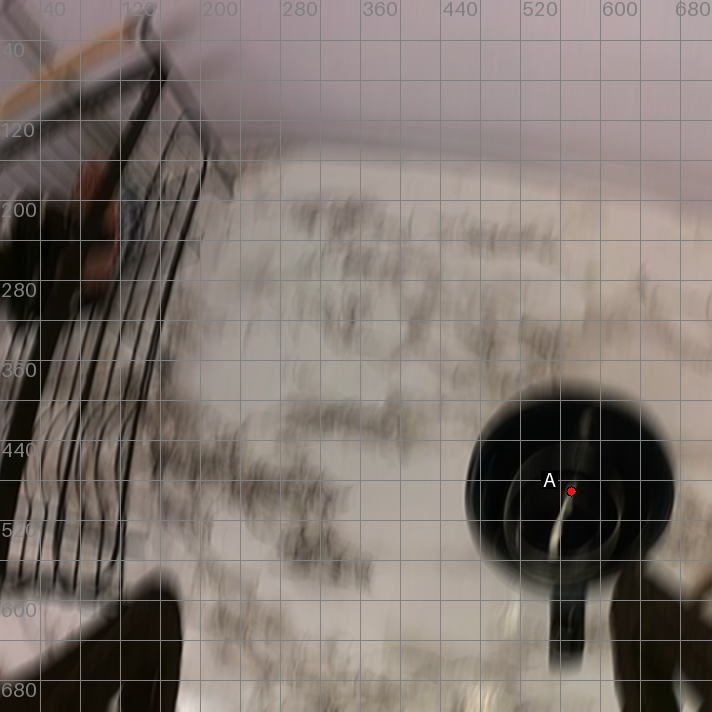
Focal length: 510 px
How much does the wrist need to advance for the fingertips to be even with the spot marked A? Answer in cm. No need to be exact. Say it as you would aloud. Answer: fifteen centimetres
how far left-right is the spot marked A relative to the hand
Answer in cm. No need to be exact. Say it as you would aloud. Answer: right ten centimetres
